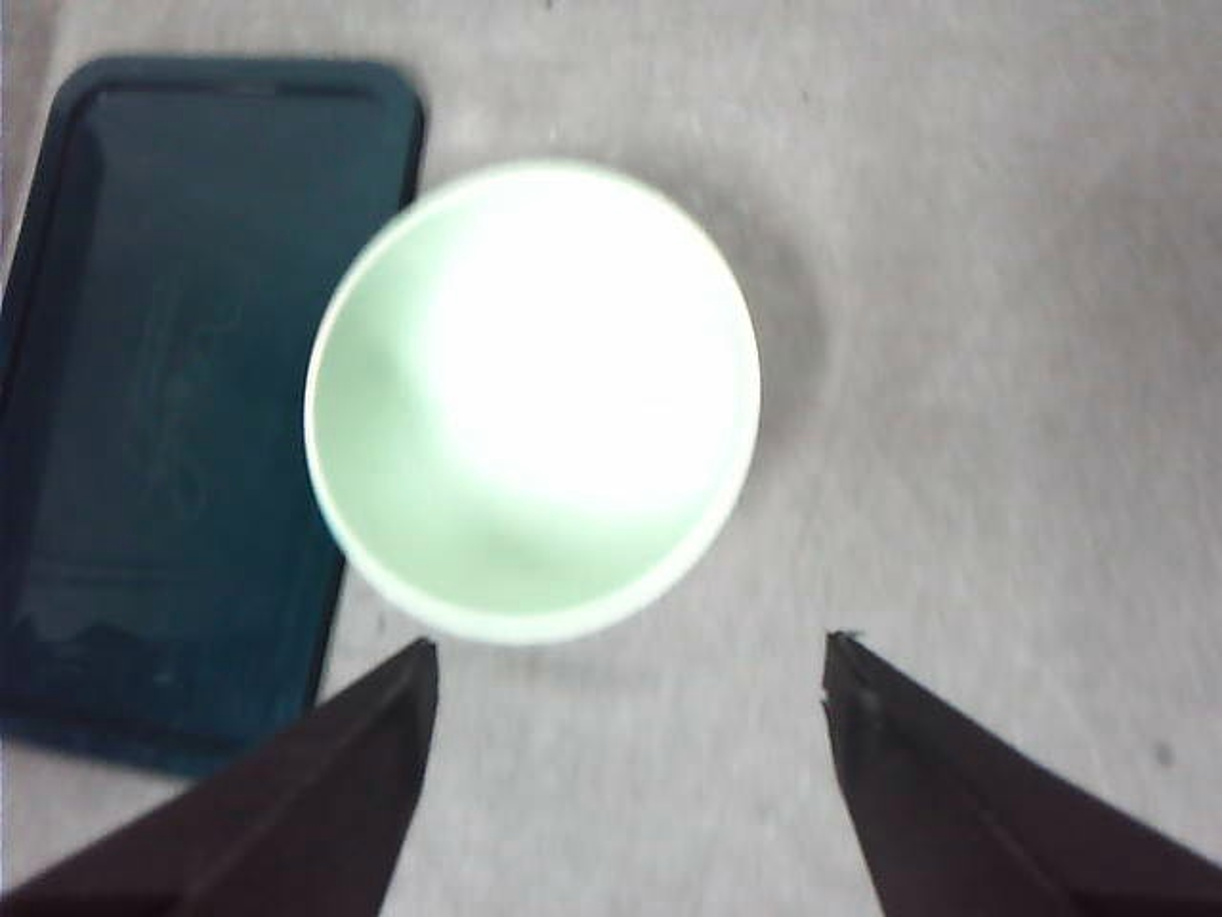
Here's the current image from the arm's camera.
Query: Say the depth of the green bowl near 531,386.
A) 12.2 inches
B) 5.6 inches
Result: A
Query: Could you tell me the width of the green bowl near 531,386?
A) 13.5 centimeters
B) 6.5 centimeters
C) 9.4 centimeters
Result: A
